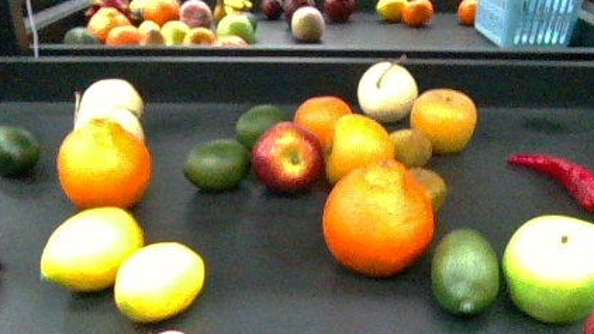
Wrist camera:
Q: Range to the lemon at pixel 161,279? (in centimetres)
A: Approximately 45.5 cm.
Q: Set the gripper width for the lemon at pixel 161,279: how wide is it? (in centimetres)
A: Approximately 7.2 cm.
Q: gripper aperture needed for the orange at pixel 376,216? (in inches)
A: Approximately 4.1 in.
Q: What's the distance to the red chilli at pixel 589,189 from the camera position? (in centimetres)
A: Approximately 64.0 cm.
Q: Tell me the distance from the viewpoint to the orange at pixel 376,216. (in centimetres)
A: Approximately 49.8 cm.
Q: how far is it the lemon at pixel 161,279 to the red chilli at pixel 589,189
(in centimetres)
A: Approximately 49.1 cm.
